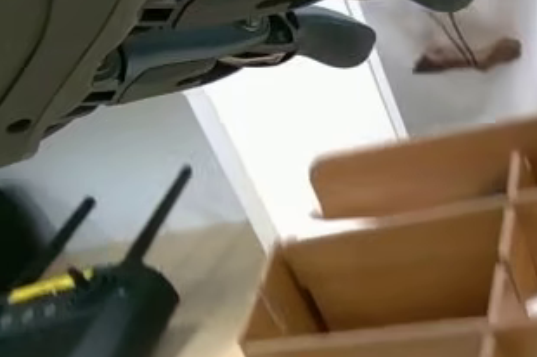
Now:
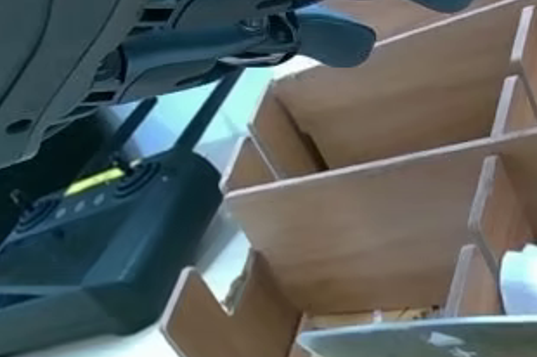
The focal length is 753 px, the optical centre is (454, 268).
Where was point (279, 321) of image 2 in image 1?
out of view
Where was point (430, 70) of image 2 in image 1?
[422, 248]
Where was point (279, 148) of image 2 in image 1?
[285, 305]
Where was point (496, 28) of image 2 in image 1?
[482, 219]
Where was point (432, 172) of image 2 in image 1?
[435, 344]
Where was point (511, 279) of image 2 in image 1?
out of view
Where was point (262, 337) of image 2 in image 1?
out of view
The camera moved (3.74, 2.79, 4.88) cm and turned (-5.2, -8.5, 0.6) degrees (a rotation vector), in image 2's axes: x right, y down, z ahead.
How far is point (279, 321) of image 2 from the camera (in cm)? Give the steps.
Match in image 1: out of view, so can't triangulate
Depth ≈ 25.1 cm
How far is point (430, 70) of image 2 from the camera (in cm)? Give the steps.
Match in image 1: (422, 248)
Lens distortion: small
Without the rotation = (422, 248) rotated by (5.2, 8.5, -0.6) degrees = (534, 179)
Shift in y = 179 - 70 = 109 px
Pixels from centre = 179 - 268 = -89 px
Depth = (focal length · move down - pixels from centre · move ahead) / shift = (753 · 2.79 - (-89) · 4.88) / 109 = (2100.87 - (-434.32)) / 109 = 2535.19 / 109 = 23.3 cm
